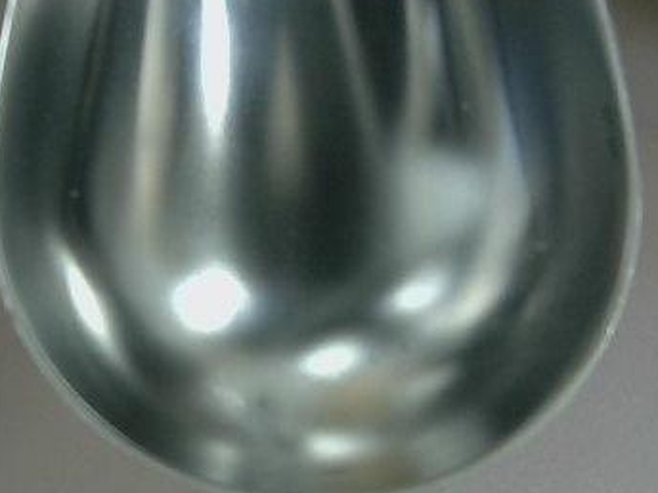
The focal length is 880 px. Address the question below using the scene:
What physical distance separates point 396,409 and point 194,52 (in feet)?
0.204

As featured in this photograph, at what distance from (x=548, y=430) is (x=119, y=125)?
0.255 meters

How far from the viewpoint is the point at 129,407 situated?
12.8 centimetres

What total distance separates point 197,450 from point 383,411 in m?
0.029

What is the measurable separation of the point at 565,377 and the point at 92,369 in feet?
0.286

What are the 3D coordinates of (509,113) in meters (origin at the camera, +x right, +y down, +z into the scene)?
(0.030, -0.022, 0.154)

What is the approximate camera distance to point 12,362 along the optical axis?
11.47 inches

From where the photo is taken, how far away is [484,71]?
15.3cm

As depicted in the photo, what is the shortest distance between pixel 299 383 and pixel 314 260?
19 mm

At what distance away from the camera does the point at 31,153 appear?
0.431 feet

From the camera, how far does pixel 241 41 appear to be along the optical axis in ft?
0.441

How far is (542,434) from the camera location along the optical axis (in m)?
0.341

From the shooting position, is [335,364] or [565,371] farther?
[565,371]

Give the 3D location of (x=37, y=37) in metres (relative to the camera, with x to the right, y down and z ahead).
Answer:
(-0.045, -0.033, 0.137)

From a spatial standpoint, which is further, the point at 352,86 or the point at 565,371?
the point at 565,371

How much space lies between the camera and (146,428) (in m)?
0.127

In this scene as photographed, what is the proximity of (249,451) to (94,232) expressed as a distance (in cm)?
4.0

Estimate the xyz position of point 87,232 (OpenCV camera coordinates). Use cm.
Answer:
(-3.6, -0.2, 12.9)

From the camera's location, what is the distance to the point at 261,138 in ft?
0.432

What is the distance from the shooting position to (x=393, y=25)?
0.471 ft

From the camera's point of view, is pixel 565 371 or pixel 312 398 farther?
pixel 565 371
